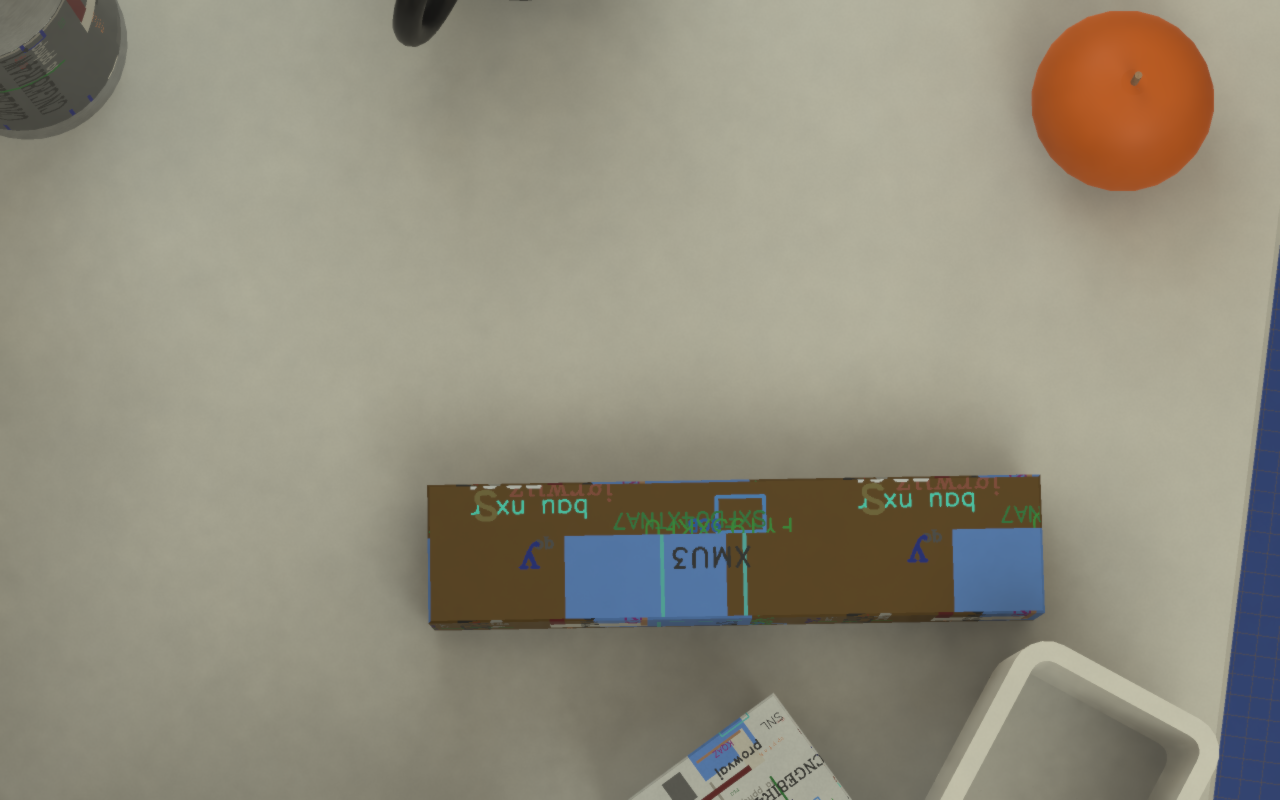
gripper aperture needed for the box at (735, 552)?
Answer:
Approximately 48 millimeters
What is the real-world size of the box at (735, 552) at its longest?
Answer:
Approximately 204 millimeters
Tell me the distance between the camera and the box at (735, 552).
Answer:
Approximately 1130 millimeters
